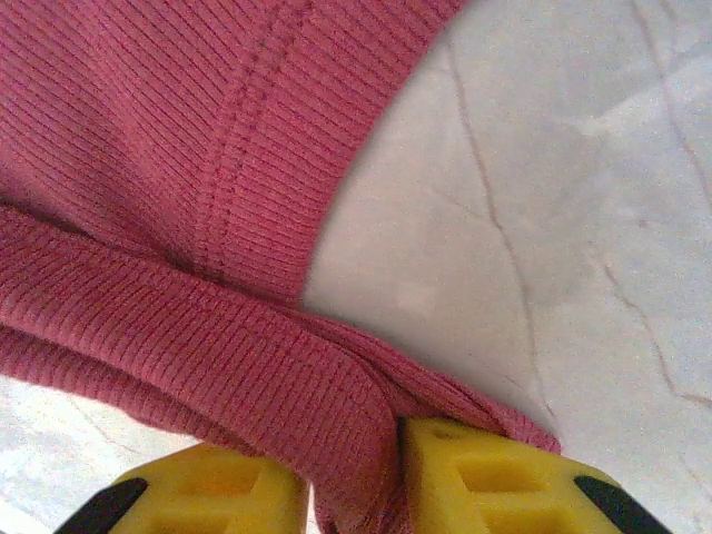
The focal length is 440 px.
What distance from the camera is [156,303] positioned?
72 mm

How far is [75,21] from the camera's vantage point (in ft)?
0.20

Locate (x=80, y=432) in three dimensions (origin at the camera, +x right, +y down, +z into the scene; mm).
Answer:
(-77, 47, 124)

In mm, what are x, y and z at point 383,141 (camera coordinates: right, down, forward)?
(5, -18, 61)

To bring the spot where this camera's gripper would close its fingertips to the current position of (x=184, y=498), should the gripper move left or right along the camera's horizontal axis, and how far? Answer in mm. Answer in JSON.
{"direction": "left", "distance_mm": 24}

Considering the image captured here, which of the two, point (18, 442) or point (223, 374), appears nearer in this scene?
point (223, 374)

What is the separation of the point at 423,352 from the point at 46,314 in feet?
0.21

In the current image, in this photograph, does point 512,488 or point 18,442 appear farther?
point 18,442

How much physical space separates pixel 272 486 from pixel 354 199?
4.4 cm

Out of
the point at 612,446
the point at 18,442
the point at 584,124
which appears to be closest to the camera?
the point at 584,124

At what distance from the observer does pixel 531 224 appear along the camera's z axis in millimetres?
64

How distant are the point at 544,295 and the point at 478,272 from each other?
0.01 metres

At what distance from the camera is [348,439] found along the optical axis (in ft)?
0.24

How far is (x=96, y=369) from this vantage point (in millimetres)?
75

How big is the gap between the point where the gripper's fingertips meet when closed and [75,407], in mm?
80

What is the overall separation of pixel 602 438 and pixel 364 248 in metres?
0.06

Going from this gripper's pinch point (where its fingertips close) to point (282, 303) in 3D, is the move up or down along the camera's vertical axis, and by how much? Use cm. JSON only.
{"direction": "up", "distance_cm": 2.9}

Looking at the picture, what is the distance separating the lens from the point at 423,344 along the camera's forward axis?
0.08 metres

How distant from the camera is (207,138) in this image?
6.4cm

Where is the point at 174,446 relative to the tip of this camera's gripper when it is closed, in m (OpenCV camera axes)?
(-0.049, 0.013, 0.024)

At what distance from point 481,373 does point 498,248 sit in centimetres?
2.7

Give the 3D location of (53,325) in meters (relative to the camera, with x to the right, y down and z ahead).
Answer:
(-0.047, 0.009, 0.069)

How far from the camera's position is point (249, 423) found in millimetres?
68

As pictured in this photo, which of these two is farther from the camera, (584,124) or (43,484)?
(43,484)

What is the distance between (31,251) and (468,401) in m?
0.08

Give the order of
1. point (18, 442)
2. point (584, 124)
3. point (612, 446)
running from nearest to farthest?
point (584, 124)
point (612, 446)
point (18, 442)

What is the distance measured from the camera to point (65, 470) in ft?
0.46
